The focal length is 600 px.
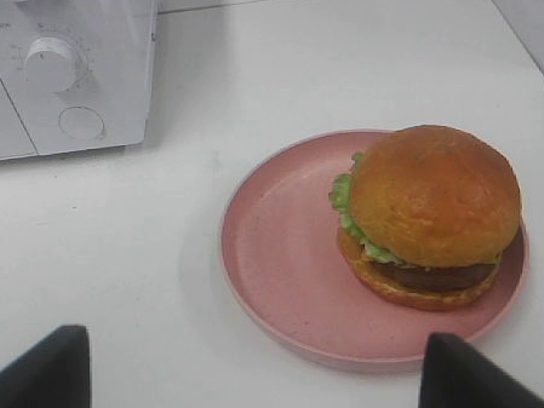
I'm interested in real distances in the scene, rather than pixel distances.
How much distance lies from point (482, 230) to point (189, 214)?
23.0 cm

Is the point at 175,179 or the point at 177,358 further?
the point at 175,179

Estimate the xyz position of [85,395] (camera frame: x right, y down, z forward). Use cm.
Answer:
(-3.5, 3.6, 11.2)

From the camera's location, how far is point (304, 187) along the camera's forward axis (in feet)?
1.52

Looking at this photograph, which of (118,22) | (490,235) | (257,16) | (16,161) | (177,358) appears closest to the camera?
(490,235)

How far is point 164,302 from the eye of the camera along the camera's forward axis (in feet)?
1.39

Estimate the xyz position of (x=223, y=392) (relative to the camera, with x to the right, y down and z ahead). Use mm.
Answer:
(-30, 116, 371)

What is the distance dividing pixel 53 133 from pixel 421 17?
0.38 m

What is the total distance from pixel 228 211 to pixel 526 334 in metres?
0.21

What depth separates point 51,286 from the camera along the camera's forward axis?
445mm

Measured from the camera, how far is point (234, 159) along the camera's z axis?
0.51 metres

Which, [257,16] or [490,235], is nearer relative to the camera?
[490,235]

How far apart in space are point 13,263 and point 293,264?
0.714 ft

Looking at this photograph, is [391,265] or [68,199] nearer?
[391,265]

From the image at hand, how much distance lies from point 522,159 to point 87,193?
350mm

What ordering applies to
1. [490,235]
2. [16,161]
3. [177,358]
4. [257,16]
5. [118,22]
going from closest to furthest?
[490,235] < [177,358] < [118,22] < [16,161] < [257,16]

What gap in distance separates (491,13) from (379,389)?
1.372 ft

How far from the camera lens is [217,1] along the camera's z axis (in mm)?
692

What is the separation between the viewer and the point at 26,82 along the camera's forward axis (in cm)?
45.5

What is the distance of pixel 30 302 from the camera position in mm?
437

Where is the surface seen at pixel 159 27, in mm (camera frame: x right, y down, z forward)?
(-124, -194, 669)

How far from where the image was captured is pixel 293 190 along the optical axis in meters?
0.46

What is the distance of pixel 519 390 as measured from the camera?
0.09 meters
